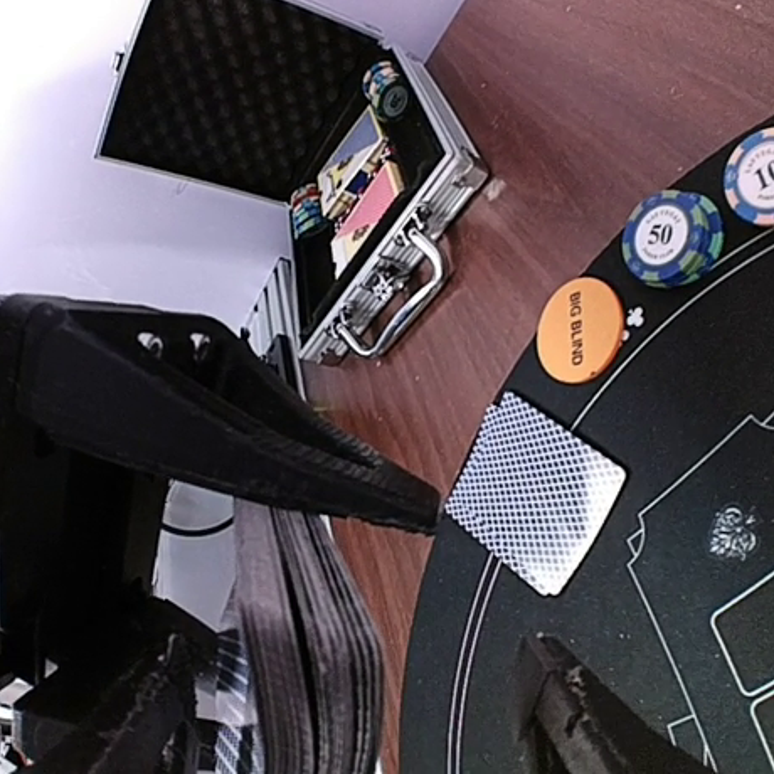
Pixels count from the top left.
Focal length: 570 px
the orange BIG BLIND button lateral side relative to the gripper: right
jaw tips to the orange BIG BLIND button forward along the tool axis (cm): 16.4
